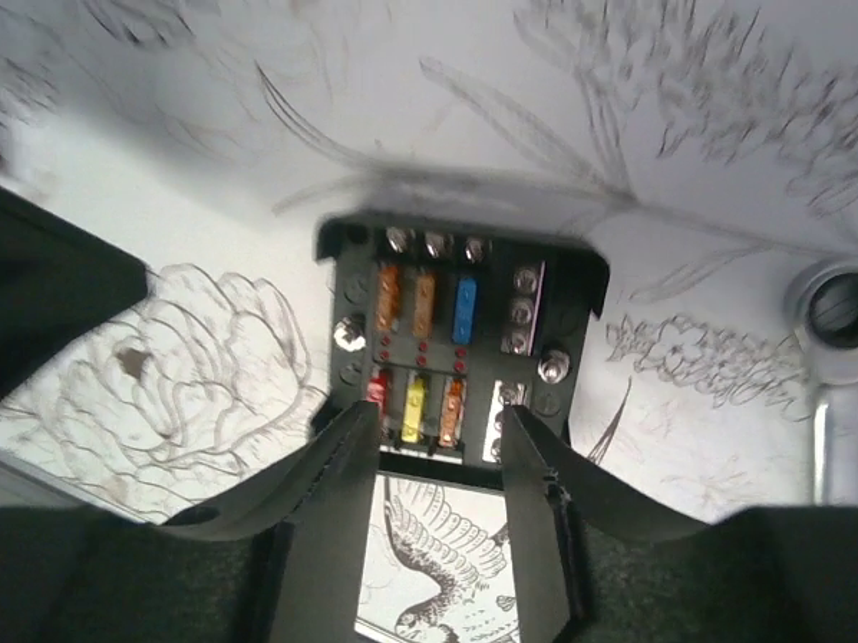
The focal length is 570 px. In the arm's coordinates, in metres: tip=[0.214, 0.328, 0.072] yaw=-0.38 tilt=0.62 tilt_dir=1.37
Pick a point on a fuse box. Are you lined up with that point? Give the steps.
Fuse box: at (461, 322)
Spot straight below the gripper: (445, 372)
Gap right in the picture ≈ 0.006 m
Gap up in the picture ≈ 0.017 m
Picture right, in the arm's axes = (cos(yaw), sin(yaw)) = (cos(-0.38), sin(-0.38)) = (0.929, -0.371)
Picture up, in the arm's axes = (-sin(yaw), cos(yaw)) = (0.371, 0.929)
Move = gap right * picture right + gap up * picture up = 0.006 * (0.929, -0.371) + 0.017 * (0.371, 0.929) = (0.012, 0.014) m
Goal = tip + move = (0.214, 0.328) + (0.012, 0.014) = (0.226, 0.342) m
Length of the move = sqrt(0.012^2 + 0.014^2) = 0.018 m
Lined up (within 0.02 m)? 0.018 < 0.02, so yes
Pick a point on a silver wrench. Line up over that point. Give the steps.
Silver wrench: at (840, 302)
Spot straight below the gripper: (445, 372)
Gap right in the picture ≈ 0.131 m
Gap up in the picture ≈ 0.021 m
Picture right, in the arm's axes = (cos(yaw), sin(yaw)) = (cos(-0.38), sin(-0.38)) = (0.929, -0.371)
Picture up, in the arm's axes = (-sin(yaw), cos(yaw)) = (0.371, 0.929)
Move = gap right * picture right + gap up * picture up = 0.131 * (0.929, -0.371) + 0.021 * (0.371, 0.929) = (0.129, -0.029) m
Goal = tip + move = (0.214, 0.328) + (0.129, -0.029) = (0.343, 0.299) m
Length of the move = sqrt(0.129^2 + (-0.029)^2) = 0.132 m
Lined up before moving (within 0.02 m)? 0.132 >= 0.02, so no
